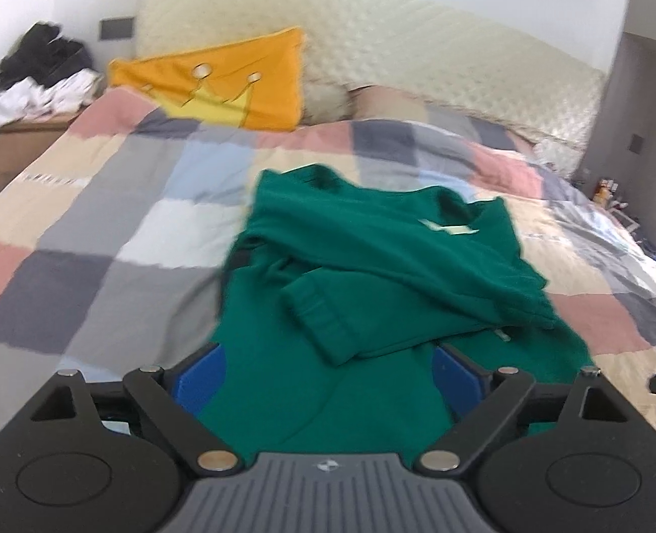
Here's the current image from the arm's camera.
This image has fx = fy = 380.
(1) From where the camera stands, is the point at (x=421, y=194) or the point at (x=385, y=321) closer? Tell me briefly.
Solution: It looks like the point at (x=385, y=321) is nearer.
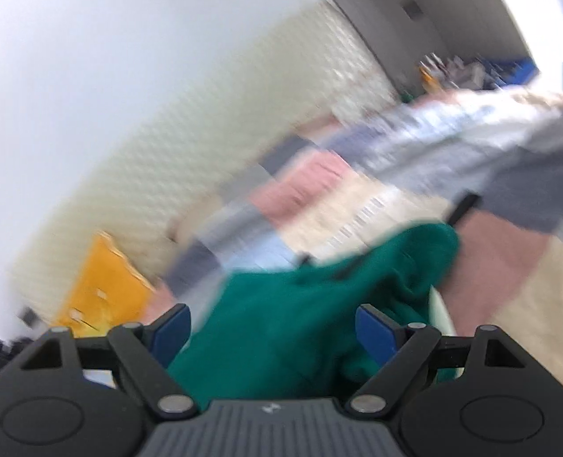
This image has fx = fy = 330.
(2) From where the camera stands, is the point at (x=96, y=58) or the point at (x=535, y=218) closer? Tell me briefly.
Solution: It looks like the point at (x=535, y=218) is nearer.
